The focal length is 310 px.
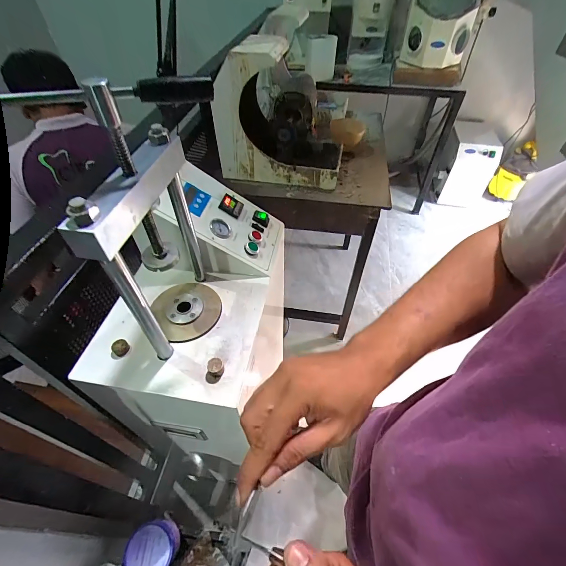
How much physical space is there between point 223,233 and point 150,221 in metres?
0.215

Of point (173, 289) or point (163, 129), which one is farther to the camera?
point (173, 289)

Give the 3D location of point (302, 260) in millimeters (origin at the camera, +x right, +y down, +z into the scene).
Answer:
(113, -127, 1767)

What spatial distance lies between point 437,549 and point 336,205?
0.812m

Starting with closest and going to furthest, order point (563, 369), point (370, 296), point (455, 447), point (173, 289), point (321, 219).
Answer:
point (563, 369) → point (455, 447) → point (173, 289) → point (321, 219) → point (370, 296)

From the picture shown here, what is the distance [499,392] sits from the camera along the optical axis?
0.192 m

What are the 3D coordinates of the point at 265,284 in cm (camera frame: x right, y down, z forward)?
(-3.5, 0.4, 62.8)

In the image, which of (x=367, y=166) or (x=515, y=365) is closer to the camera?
(x=515, y=365)

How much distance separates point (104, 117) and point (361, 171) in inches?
32.25

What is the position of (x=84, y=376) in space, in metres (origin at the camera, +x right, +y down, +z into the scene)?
(-0.320, 0.152, 0.498)

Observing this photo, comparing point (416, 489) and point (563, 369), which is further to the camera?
point (416, 489)

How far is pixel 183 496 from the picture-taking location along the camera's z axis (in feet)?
3.423

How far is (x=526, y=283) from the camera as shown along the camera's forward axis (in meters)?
0.304

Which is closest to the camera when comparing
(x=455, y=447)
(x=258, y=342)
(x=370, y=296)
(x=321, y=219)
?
(x=455, y=447)

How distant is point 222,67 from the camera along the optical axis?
737 millimetres

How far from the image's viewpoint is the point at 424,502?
0.714 ft

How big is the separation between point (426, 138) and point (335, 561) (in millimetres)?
2366

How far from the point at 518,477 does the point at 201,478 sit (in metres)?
1.166

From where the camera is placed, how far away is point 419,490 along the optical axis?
8.86 inches

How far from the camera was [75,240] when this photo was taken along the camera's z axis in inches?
12.30

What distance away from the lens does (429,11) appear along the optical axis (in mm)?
1270

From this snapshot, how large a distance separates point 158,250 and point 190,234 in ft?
0.381

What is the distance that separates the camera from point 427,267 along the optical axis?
1.818m
